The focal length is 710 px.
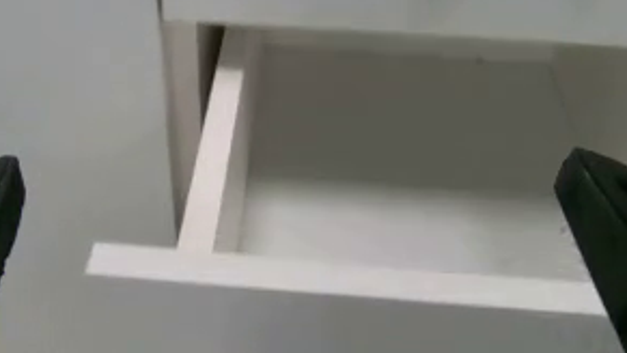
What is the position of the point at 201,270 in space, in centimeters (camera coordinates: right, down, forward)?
(-4.8, 4.0, 29.1)

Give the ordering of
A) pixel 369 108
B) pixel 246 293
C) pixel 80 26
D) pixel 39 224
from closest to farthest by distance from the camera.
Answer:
1. pixel 246 293
2. pixel 80 26
3. pixel 39 224
4. pixel 369 108

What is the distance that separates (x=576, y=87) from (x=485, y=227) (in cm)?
17.5

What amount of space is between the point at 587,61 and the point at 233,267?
0.455 metres

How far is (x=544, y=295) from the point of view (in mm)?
296

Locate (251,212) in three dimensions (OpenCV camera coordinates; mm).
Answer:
(-49, 29, 541)

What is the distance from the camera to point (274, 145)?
60.2 centimetres

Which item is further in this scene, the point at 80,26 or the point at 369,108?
the point at 369,108

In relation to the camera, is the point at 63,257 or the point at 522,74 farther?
the point at 522,74

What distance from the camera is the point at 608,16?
424 mm

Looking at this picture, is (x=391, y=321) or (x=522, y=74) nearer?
(x=391, y=321)

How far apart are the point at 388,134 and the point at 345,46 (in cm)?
12.5

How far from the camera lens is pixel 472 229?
559 mm

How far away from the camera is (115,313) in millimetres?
299

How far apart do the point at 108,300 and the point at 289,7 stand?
8.24 inches

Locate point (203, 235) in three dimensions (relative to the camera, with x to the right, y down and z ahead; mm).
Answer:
(-57, 31, 354)

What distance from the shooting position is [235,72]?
44.7cm

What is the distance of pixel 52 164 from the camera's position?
0.492 meters

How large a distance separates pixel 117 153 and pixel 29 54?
0.090m

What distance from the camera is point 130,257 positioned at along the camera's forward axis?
29.2cm

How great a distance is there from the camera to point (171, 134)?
1.566ft

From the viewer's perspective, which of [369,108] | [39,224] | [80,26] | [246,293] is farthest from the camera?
[369,108]

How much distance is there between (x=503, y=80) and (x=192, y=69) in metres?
0.354
